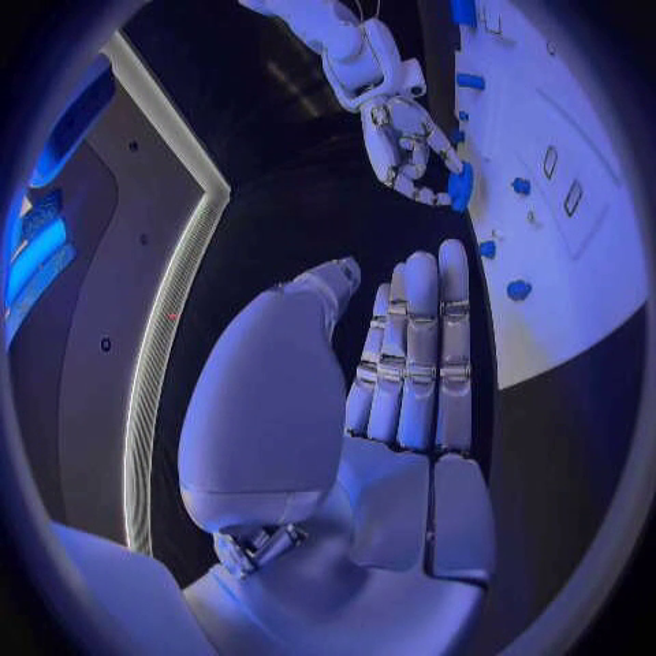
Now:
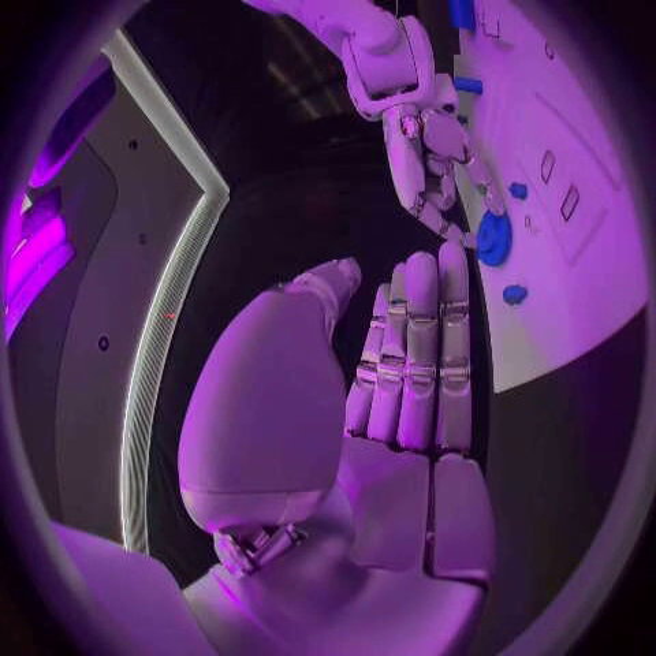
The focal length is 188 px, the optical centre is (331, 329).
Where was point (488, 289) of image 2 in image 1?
[492, 285]
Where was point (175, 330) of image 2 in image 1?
[177, 330]
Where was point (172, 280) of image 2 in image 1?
[174, 281]
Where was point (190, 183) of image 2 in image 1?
[191, 183]
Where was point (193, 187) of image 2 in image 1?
[194, 187]
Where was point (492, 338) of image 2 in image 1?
[496, 335]
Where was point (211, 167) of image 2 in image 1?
[211, 167]
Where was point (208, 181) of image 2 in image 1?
[209, 181]
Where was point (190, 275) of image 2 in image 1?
[191, 275]
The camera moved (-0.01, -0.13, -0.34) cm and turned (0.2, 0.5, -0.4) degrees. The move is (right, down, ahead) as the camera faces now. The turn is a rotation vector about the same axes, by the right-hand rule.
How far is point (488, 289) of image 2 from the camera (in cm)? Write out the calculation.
In image 1: (492, 285)
Lens distortion: too large to triangulate
Depth ≈ 20.0 cm
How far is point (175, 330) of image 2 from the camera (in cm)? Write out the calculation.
In image 1: (177, 330)
Lens distortion: too large to triangulate
Depth ≈ 92.0 cm
